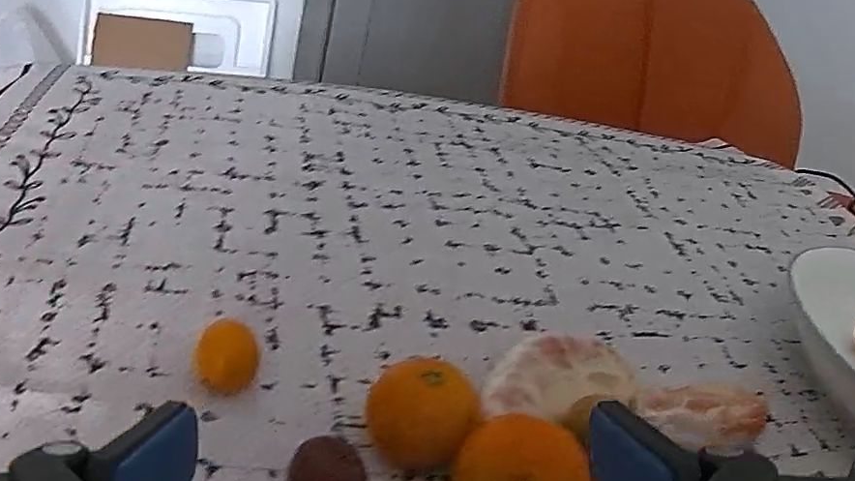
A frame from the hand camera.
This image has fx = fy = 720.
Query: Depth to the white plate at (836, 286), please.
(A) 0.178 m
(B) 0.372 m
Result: (B) 0.372 m
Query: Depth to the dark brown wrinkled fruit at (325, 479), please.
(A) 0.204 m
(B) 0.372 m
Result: (A) 0.204 m
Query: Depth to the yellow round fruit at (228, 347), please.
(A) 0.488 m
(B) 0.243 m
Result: (B) 0.243 m
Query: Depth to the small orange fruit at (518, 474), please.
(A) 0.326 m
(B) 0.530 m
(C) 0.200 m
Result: (C) 0.200 m
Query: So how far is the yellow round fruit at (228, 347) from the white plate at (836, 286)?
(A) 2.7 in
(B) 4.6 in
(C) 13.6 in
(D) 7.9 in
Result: (C) 13.6 in
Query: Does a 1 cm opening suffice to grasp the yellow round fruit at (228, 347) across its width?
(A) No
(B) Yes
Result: (A) No
